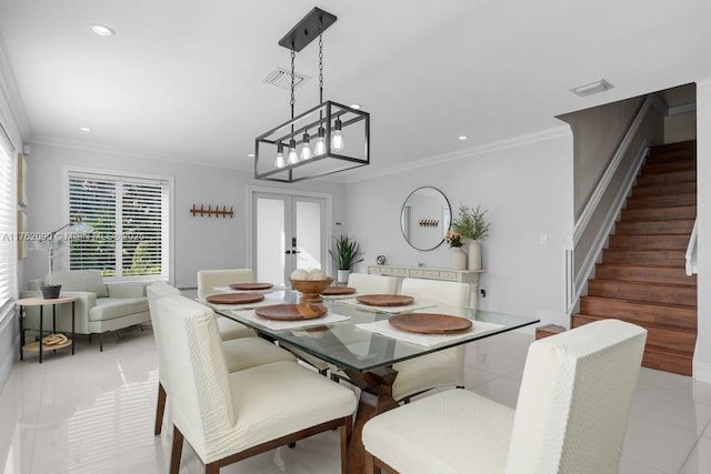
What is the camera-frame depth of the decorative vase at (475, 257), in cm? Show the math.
Opposite edges: (475, 240), (474, 271)
Actual size across the line of sight: about 37.1 cm
Size in the image = sqrt((475 - 474)^2 + (271 - 240)^2) = 31 px
Focal length: about 390 px
Distance = focal length * actual size / size in the image = 390 * 37.1 / 31 = 466.7 cm
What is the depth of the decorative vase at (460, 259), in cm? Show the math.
Opposite edges: (459, 247), (460, 269)
Actual size across the line of sight: about 27.4 cm
Size in the image = sqrt((460 - 459)^2 + (269 - 247)^2) = 22 px
Distance = focal length * actual size / size in the image = 390 * 27.4 / 22 = 485.7 cm
